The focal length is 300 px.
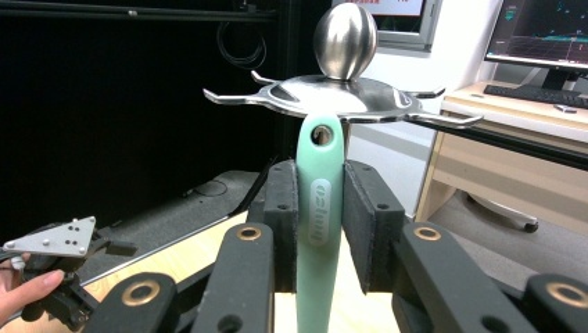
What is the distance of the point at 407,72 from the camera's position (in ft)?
4.714

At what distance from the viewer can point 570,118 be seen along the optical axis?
43.16 inches

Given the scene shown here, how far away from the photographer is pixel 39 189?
1235 mm

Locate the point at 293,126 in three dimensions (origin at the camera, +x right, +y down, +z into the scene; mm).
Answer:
(-1, -215, 1659)

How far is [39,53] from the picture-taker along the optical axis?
1072mm

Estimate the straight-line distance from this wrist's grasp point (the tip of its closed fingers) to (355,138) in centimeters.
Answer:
164.9

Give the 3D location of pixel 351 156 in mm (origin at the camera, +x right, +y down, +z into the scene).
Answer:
(341, -59, 1771)

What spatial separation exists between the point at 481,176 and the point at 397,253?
1516 mm

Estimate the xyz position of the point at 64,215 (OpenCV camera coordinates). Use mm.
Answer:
(-1031, 223, 1346)

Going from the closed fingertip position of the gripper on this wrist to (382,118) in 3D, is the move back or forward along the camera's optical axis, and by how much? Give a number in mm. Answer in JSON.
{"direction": "forward", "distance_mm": 25}

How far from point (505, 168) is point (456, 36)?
59.3cm

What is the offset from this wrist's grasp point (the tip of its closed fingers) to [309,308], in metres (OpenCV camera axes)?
(-0.002, 0.057, 0.021)

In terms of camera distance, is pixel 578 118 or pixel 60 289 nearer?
pixel 60 289

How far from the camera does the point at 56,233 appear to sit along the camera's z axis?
0.344 meters

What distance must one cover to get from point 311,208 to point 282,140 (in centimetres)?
158.2

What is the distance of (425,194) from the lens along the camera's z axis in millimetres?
1556

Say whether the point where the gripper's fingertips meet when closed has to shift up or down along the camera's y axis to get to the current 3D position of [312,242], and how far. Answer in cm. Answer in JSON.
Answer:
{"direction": "down", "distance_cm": 2.2}

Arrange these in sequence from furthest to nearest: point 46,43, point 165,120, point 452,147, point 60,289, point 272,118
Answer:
point 272,118 > point 165,120 > point 452,147 > point 46,43 > point 60,289

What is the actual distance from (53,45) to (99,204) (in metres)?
0.721

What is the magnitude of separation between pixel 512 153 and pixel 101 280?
4.761ft

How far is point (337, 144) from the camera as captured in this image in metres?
0.098

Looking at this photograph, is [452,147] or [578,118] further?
[452,147]

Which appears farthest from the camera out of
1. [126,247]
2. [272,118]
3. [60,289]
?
[272,118]

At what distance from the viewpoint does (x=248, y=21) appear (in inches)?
55.70

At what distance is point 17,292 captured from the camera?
1.063ft

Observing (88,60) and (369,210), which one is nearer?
(369,210)

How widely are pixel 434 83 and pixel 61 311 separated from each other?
57.82 inches
